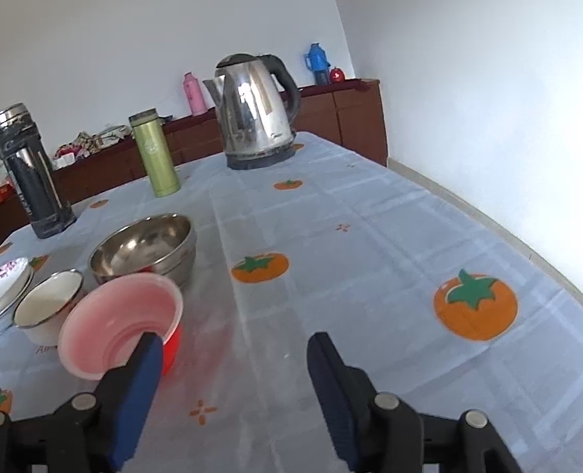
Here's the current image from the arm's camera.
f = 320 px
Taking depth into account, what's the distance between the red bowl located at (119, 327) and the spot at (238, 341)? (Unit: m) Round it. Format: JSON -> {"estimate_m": 0.12}
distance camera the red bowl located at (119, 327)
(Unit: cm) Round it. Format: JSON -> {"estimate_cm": 27}
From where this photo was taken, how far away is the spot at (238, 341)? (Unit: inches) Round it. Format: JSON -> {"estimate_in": 10}
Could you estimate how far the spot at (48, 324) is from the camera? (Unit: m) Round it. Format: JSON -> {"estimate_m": 0.25}
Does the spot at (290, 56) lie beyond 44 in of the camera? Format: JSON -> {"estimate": true}
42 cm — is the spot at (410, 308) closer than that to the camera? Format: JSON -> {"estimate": true}
